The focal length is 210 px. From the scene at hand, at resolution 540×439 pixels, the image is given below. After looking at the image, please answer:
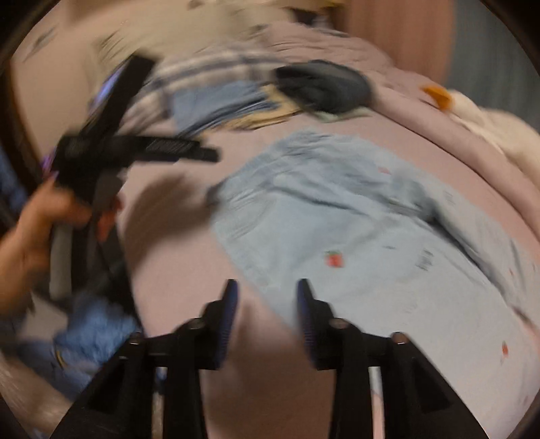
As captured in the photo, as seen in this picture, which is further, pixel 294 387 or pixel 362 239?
pixel 362 239

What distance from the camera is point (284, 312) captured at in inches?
6.35

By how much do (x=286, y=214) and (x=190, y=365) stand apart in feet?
0.629

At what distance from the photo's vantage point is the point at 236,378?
0.126 meters

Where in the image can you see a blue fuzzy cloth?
(95, 331)

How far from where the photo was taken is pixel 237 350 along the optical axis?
14.1 cm

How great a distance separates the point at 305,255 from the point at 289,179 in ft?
0.365

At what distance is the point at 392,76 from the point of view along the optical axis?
2.363ft

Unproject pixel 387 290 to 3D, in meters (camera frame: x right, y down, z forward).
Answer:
(0.113, 0.056, 0.171)

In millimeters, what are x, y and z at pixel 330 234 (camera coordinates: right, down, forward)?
(63, 2, 212)

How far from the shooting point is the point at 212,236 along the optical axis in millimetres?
215

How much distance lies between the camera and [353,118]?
45.3 centimetres

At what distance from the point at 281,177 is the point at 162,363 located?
0.245m

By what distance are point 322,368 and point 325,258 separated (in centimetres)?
13.3

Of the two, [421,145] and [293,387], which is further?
[421,145]

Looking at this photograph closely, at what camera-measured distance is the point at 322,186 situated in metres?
0.253

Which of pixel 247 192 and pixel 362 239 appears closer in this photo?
pixel 362 239

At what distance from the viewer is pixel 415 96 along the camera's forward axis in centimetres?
59.5
